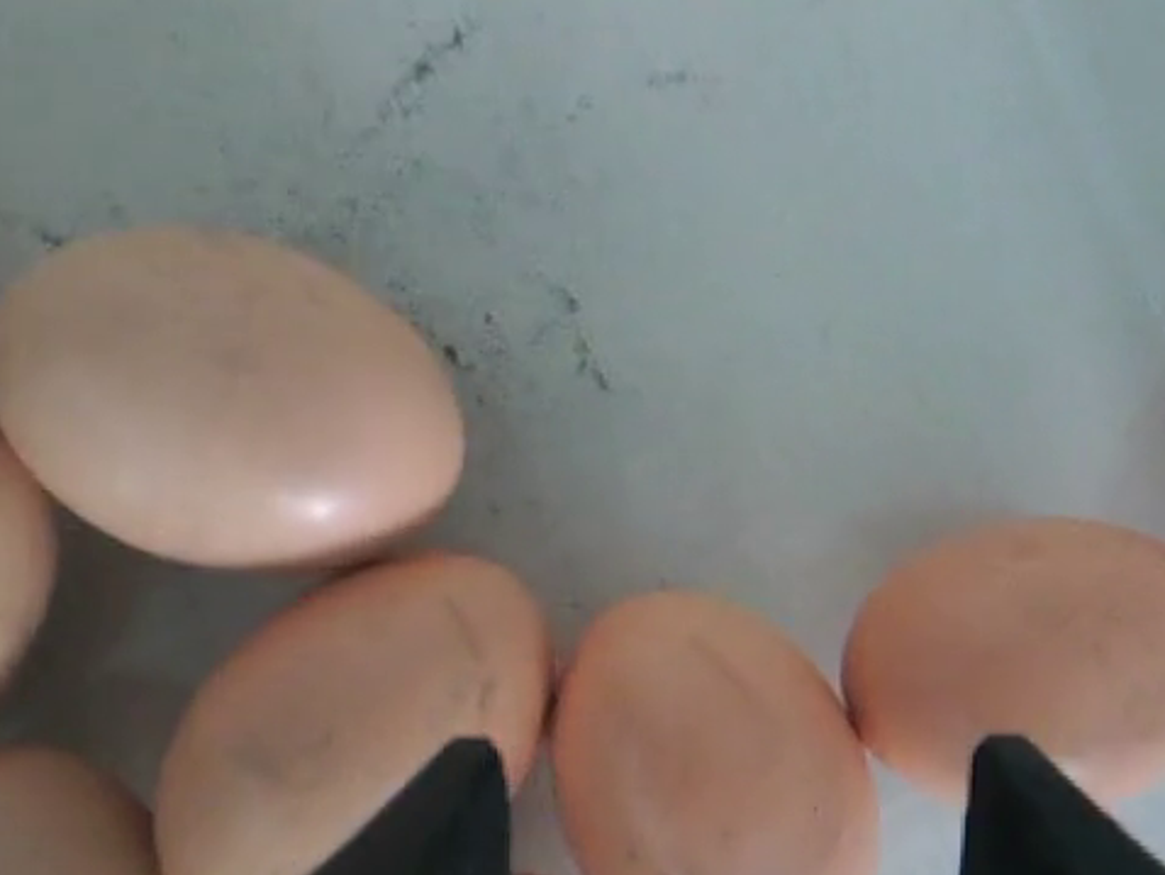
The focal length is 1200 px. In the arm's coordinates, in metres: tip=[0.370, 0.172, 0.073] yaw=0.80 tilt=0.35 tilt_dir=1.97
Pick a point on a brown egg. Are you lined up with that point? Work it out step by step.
Brown egg: at (708, 825)
Spot straight below the gripper: (700, 736)
Offset right in the picture ≈ 0.001 m
Offset up in the picture ≈ -0.011 m
Picture right, in the arm's axes = (cos(yaw), sin(yaw)) = (cos(0.80), sin(0.80)) = (0.697, 0.717)
Picture up, in the arm's axes = (-sin(yaw), cos(yaw)) = (-0.717, 0.697)
Move = offset right × picture right + offset up × picture up = 0.001 × (0.697, 0.717) + (-0.011) × (-0.717, 0.697) = (0.009, -0.007) m
Target = tip + move = (0.370, 0.172) + (0.009, -0.007) = (0.379, 0.165) m
Length of the move = √(0.009² + (-0.007)²) = 0.011 m
Lined up (within 0.02 m)? 0.011 < 0.02, so yes
